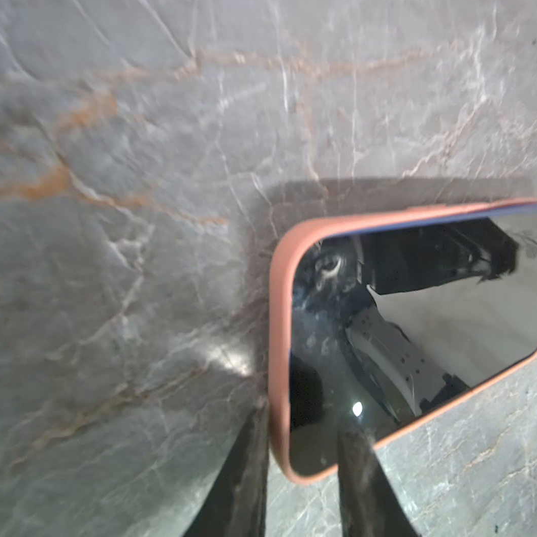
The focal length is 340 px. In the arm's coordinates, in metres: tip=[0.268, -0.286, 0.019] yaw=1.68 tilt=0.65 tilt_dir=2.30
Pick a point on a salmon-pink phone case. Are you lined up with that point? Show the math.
Salmon-pink phone case: at (278, 349)
Spot straight below the gripper: (295, 422)
Offset right in the picture ~ -0.005 m
Offset up in the picture ~ 0.021 m
Picture right, in the arm's axes = (cos(yaw), sin(yaw)) = (cos(1.68), sin(1.68)) = (-0.109, 0.994)
Picture up, in the arm's axes = (-sin(yaw), cos(yaw)) = (-0.994, -0.109)
Move = offset right * picture right + offset up * picture up = -0.005 * (-0.109, 0.994) + 0.021 * (-0.994, -0.109) = (-0.020, -0.007) m
New position = tip + move = (0.268, -0.286) + (-0.020, -0.007) = (0.248, -0.293) m
Length of the move = sqrt((-0.020)**2 + (-0.007)**2) = 0.021 m
Lined up (within 0.02 m)? 0.021 >= 0.02, so no
